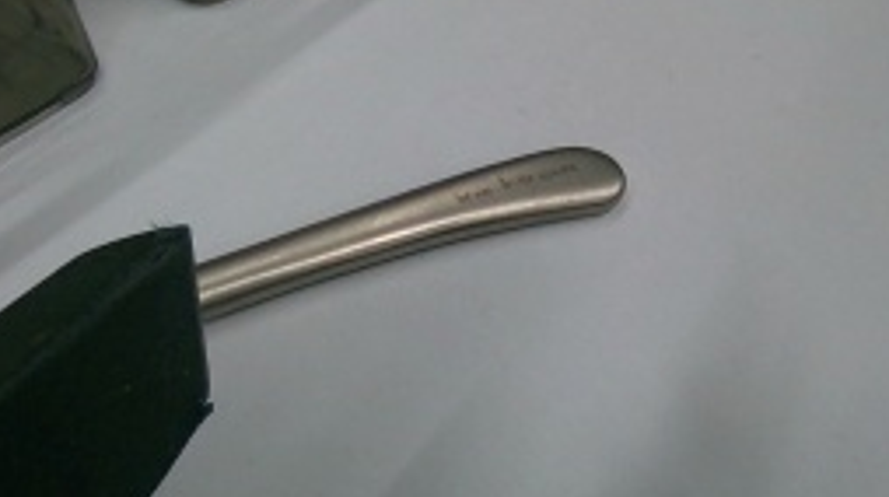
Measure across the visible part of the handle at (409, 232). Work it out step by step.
True size ≈ 1.4 cm
Edge pixels: (399, 196), (415, 254)
Apparent size = √((415 − 399)² + (254 − 196)²) = 60 px
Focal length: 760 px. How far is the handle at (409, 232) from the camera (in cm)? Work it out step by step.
Distance from the camera = focal length × true size ÷ apparent size = 760 × 1.4 ÷ 60 = 17.7 cm
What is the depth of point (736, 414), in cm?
14.6
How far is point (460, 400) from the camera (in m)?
0.14
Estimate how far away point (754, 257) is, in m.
0.17
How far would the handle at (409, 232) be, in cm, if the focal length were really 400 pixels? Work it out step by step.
Distance from the camera = focal length × true size ÷ apparent size = 400 × 1.4 ÷ 60 = 9.3 cm
